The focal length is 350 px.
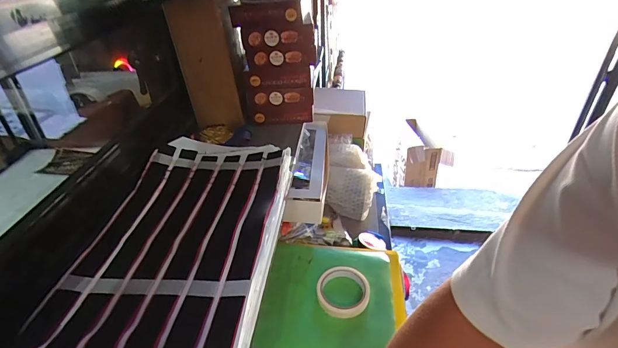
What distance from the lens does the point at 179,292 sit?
361 mm

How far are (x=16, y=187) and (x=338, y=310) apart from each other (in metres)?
0.558

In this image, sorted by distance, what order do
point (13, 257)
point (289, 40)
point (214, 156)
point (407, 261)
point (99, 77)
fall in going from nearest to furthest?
point (13, 257) < point (214, 156) < point (289, 40) < point (99, 77) < point (407, 261)

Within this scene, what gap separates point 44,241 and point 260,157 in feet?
0.973

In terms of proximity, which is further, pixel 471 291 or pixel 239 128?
pixel 239 128

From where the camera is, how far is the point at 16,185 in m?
0.557

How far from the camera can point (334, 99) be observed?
1.157 m

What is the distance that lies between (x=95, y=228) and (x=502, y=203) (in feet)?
7.723

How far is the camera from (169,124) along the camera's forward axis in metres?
0.683

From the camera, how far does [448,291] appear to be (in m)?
0.323

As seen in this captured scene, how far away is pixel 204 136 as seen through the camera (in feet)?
2.181

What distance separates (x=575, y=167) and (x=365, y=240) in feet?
1.907

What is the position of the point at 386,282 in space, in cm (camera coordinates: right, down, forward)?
(14.8, 20.8, 67.5)

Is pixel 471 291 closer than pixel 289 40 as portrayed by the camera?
Yes

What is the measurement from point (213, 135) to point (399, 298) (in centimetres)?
46.4

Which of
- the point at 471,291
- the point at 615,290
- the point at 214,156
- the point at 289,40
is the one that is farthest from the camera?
the point at 289,40

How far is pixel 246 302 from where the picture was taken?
0.345 m

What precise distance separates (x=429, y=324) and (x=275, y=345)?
332 millimetres

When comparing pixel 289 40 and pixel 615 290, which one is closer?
pixel 615 290

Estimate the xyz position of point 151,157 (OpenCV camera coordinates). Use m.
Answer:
(-0.243, -0.025, 0.544)

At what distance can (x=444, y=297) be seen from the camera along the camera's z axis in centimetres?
32.3

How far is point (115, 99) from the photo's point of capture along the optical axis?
650 mm

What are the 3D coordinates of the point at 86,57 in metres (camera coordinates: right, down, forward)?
(-0.444, -0.233, 0.705)
